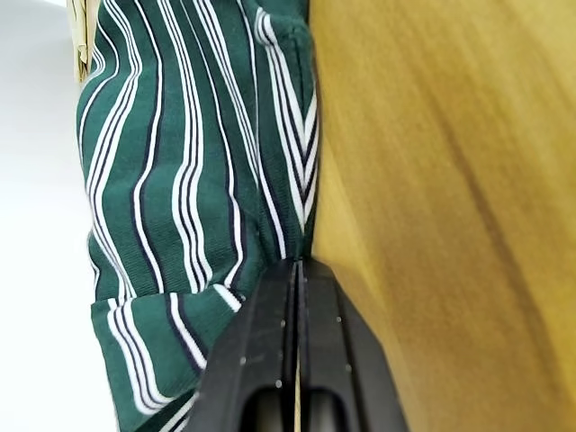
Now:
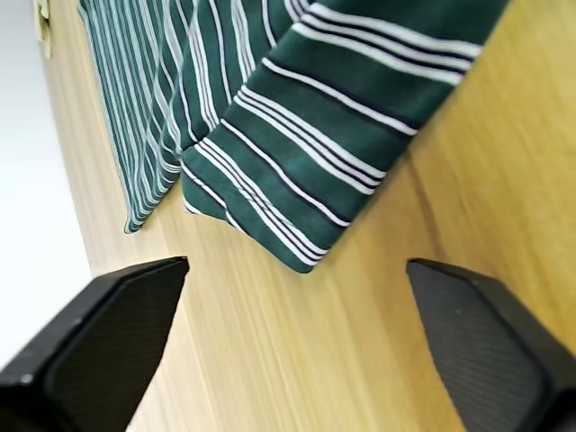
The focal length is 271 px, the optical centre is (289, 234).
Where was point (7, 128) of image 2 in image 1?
[18, 157]
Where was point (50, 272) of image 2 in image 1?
[44, 305]
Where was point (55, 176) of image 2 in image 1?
[61, 206]
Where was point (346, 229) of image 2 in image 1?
moved
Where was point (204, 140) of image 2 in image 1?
moved
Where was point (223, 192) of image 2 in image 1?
moved
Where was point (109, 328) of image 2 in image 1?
on the gripper
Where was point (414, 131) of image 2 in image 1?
moved
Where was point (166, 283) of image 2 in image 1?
on the gripper
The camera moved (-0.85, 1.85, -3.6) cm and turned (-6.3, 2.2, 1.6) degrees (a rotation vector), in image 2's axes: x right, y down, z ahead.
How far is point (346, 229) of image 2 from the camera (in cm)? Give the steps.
In image 1: it moved, so can't triangulate
Depth ≈ 13.0 cm
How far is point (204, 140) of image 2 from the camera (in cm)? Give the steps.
In image 1: it moved, so can't triangulate
Depth ≈ 16.2 cm
